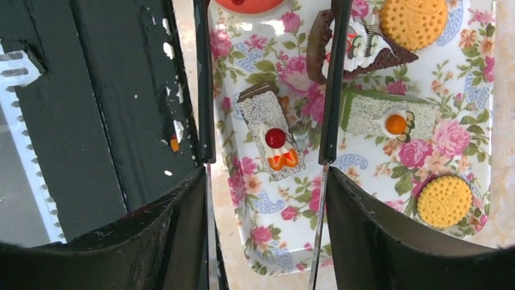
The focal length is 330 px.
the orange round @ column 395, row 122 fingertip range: 11 cm.
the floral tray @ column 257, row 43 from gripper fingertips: 12 cm.
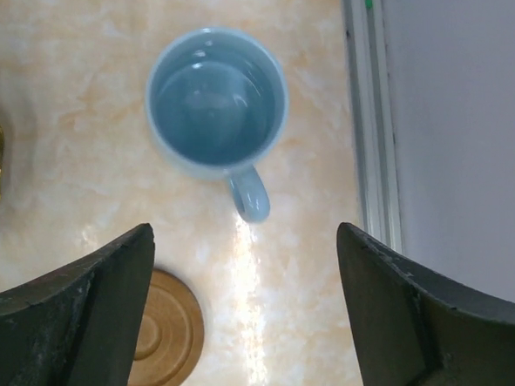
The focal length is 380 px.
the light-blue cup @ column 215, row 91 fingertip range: 19 cm.
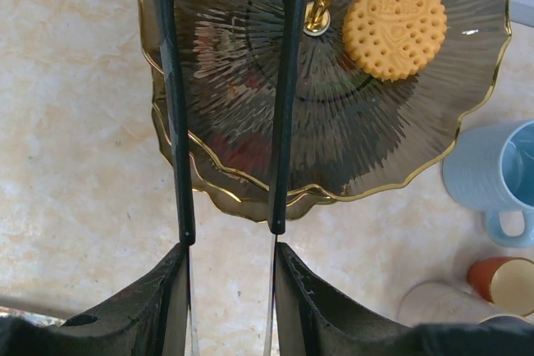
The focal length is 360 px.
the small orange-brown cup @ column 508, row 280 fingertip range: 37 cm.
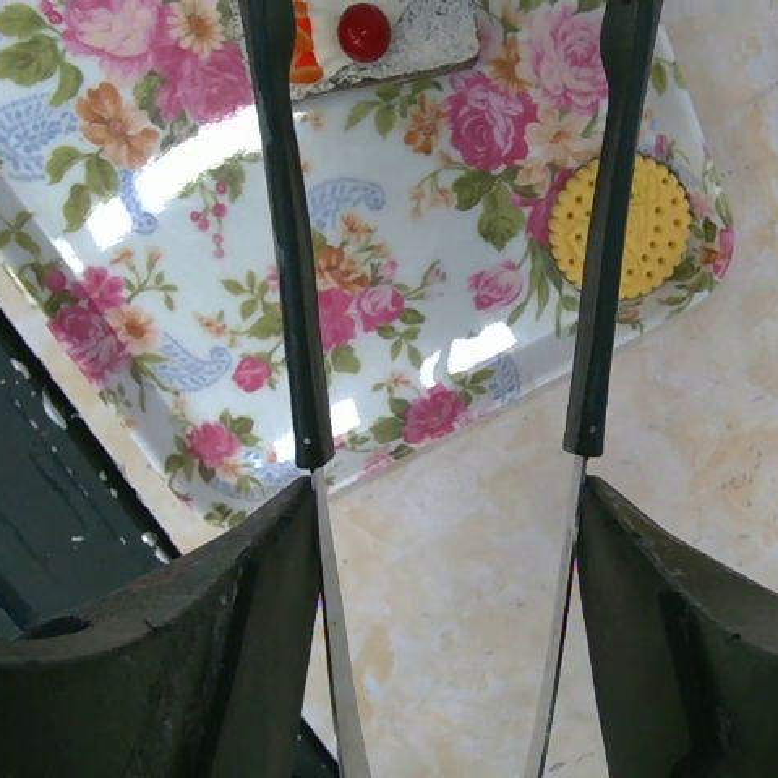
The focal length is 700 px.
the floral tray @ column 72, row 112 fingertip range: 17 cm.
